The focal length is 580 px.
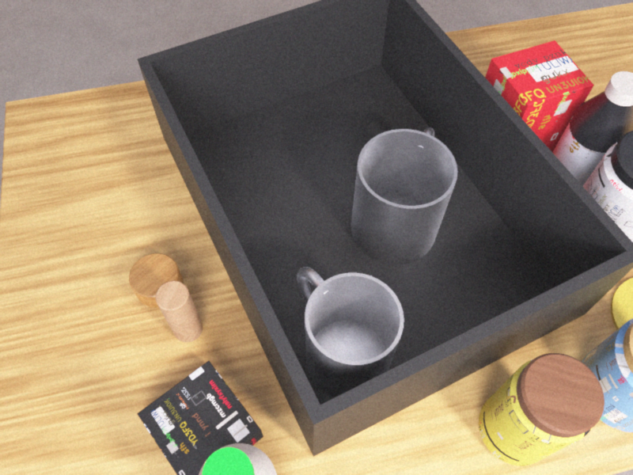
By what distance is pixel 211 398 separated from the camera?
0.496 meters

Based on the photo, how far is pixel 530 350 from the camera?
55.1cm

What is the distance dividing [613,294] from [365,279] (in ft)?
0.919

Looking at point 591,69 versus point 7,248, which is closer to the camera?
point 7,248

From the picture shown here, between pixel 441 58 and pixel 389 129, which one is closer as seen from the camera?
pixel 441 58

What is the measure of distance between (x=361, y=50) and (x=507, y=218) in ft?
0.891

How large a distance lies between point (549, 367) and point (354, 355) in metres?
0.181

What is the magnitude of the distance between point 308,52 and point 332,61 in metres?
0.041

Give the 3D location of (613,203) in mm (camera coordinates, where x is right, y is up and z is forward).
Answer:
(266, 30, 515)

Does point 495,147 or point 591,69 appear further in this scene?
point 591,69

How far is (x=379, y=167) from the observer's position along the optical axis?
23.19 inches

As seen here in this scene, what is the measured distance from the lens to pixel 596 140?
544mm

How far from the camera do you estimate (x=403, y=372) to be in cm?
41.6

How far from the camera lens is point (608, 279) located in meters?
0.475

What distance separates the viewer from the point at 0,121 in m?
1.586

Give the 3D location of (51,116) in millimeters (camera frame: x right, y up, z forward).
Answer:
(-321, 146, 697)

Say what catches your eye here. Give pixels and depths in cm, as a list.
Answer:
- cylinder (180, 310): 49.1 cm
- bottle (596, 127): 53.8 cm
- mug (402, 181): 61.6 cm

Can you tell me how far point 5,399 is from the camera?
52.3 centimetres
